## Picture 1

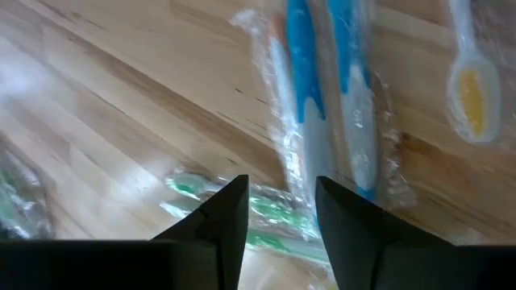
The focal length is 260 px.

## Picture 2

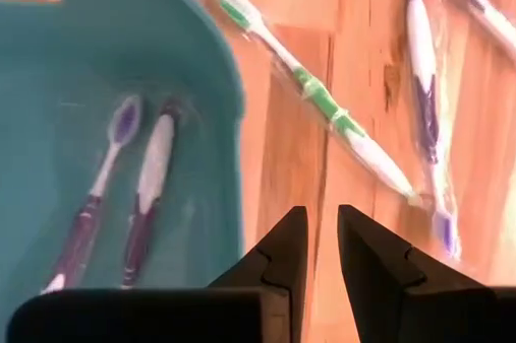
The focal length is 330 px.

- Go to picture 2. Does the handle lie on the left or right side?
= left
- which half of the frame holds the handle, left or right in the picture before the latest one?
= right
